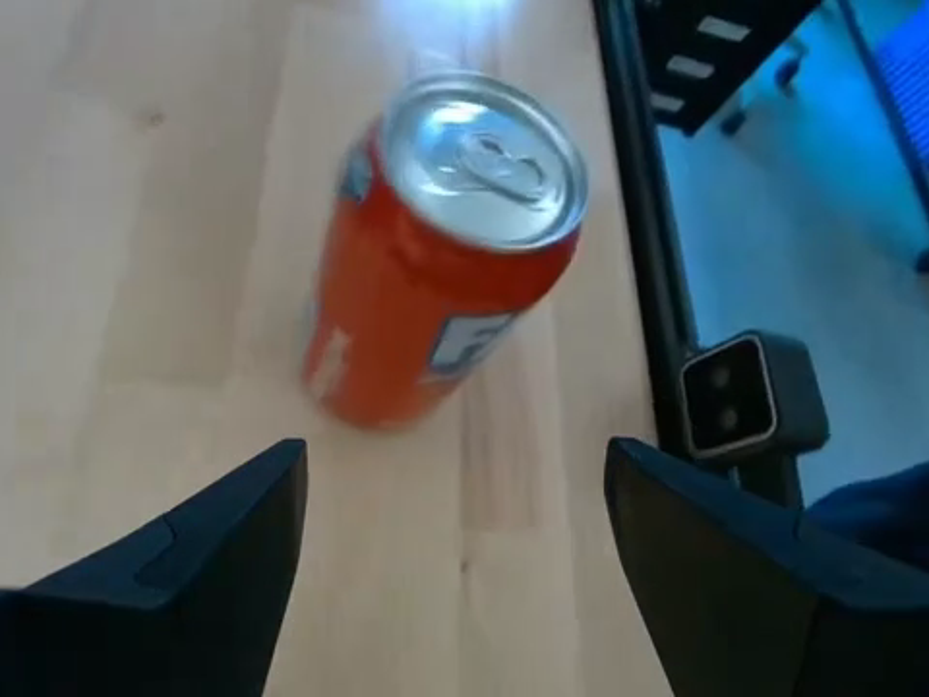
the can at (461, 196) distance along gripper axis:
2 inches
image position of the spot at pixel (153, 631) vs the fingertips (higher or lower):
lower
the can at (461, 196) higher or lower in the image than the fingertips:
higher
